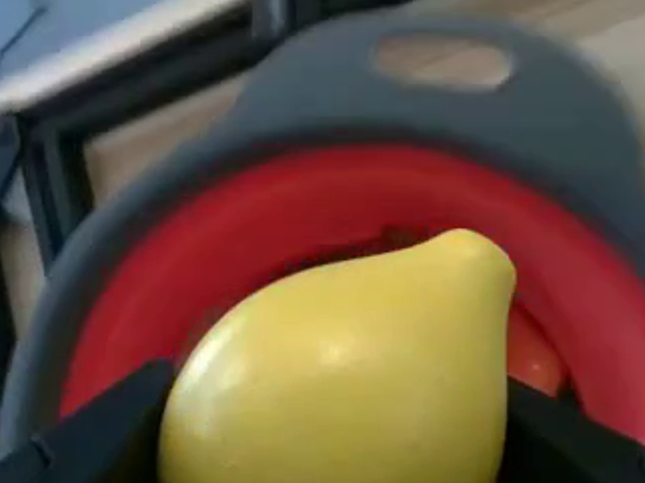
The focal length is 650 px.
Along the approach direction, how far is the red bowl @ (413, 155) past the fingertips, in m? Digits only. 0.075
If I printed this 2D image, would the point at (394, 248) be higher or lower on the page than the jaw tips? Higher.
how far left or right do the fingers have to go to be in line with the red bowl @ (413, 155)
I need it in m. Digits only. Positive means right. 0.031
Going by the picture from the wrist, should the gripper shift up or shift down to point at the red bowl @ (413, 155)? up
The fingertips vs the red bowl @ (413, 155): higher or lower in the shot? Lower.
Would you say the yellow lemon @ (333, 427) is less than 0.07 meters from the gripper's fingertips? Yes.
